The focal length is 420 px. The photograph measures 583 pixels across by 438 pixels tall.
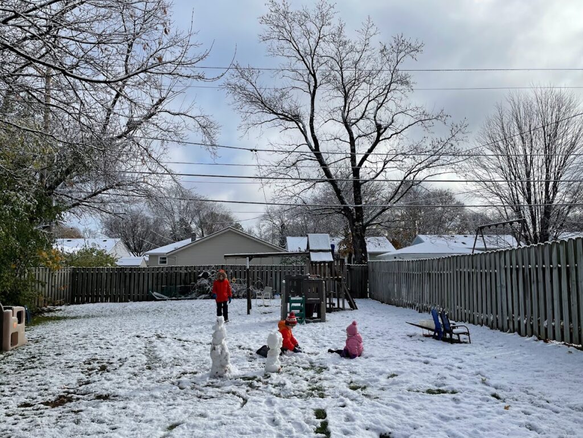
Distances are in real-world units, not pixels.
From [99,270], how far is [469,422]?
19023 mm

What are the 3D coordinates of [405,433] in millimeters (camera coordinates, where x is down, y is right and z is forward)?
(1912, 1017, 3775)

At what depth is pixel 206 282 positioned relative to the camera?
20562mm

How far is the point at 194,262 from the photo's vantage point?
113 feet

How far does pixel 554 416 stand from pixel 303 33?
22594 millimetres

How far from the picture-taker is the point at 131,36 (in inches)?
203

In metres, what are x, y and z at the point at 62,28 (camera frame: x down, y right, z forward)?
(-2.17, -2.61, 4.83)

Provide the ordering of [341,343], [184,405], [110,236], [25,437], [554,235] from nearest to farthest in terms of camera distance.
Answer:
[25,437] → [184,405] → [341,343] → [554,235] → [110,236]

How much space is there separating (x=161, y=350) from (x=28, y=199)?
5.20 meters

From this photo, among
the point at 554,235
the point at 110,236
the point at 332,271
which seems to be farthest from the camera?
the point at 110,236

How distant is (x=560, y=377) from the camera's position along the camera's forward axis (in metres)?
5.35

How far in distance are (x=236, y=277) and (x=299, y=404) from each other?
55.7 feet

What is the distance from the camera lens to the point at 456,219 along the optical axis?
155ft

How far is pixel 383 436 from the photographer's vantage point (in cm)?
379

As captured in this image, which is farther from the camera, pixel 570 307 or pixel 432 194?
pixel 432 194

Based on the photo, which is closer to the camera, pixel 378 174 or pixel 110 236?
pixel 378 174

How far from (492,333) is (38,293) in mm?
12656

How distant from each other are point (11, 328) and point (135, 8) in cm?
652

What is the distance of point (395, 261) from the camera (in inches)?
631

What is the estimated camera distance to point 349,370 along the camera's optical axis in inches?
239

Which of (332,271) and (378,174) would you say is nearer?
(332,271)

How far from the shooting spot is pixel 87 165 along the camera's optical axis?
625cm

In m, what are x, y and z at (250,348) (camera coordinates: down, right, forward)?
(2.36, -0.74, 7.72)
